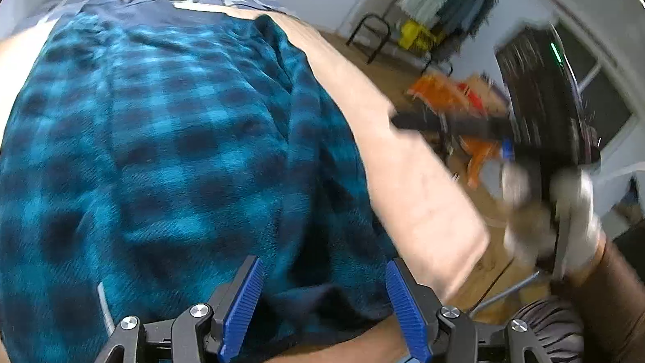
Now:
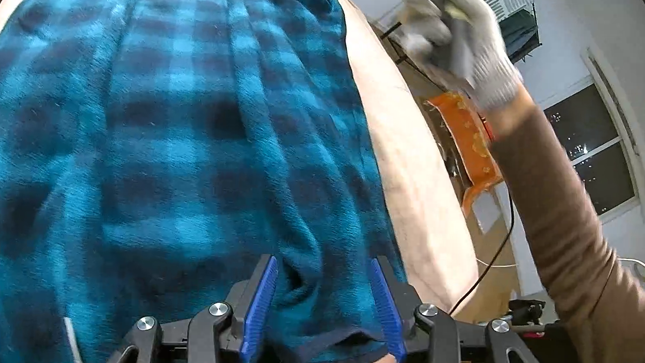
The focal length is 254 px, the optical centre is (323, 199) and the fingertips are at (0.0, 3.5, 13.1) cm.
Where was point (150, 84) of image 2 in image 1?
[140, 134]
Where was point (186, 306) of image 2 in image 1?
[192, 281]
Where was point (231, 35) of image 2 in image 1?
[195, 81]
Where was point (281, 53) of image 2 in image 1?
[237, 85]
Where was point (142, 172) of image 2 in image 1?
[146, 193]
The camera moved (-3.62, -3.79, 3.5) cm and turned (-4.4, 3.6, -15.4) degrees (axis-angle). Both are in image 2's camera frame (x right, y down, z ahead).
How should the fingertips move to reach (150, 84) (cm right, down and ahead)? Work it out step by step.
In image 1: (140, 134)
Lens distortion: too large to triangulate
Depth by eye: about 12.8 cm
Right of the camera: about -11.6 cm
Down from the camera: about -7.7 cm
From the fingertips = (right, down, depth) - fingertips = (-11.6, -7.7, 12.8) - (0.0, 3.5, 13.1) = (-11.6, -11.2, -0.3) cm
Between the fingers? no
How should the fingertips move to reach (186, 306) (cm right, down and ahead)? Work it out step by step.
In image 1: (192, 281)
Lens distortion: too large to triangulate
Depth by eye: about 11.4 cm
Right of the camera: about -7.4 cm
Down from the camera: about 5.8 cm
From the fingertips = (right, down, depth) - fingertips = (-7.4, 5.8, 11.4) - (0.0, 3.5, 13.1) = (-7.4, 2.3, -1.7) cm
Between the fingers? no
